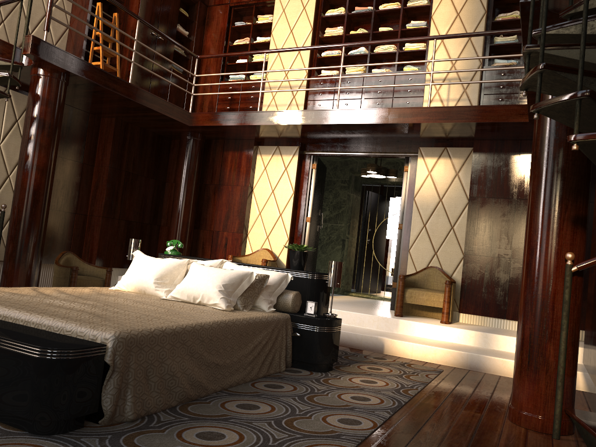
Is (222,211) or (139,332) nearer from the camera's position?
(139,332)

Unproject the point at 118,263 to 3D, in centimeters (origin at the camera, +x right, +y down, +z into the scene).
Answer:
(-226, 51, 649)

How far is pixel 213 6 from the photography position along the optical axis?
24.2 feet

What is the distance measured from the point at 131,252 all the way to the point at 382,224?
4.46 m

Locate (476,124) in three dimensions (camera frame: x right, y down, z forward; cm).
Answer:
(170, -94, 491)

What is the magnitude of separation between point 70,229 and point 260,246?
2.26 metres

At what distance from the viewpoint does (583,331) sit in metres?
4.88

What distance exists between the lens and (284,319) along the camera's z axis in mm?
3401

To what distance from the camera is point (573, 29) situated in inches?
95.1

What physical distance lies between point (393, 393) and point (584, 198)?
1544 millimetres

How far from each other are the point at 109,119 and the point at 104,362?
16.0 ft

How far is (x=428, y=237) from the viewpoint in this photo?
5663 millimetres

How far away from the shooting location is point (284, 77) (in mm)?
6669

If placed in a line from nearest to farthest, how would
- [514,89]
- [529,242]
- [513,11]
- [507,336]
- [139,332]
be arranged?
[139,332], [529,242], [507,336], [514,89], [513,11]

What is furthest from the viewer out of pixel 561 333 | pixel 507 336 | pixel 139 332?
pixel 507 336

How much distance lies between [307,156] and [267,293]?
3.30 meters

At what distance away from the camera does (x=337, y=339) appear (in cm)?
358

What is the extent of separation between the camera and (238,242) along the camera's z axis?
6.58m

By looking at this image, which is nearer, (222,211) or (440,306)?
(440,306)

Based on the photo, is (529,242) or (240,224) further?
(240,224)

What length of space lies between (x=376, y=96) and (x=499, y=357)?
132 inches

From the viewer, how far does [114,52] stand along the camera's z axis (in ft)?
17.1

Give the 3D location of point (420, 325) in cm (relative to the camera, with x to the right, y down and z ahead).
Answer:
(116, 96, 487)
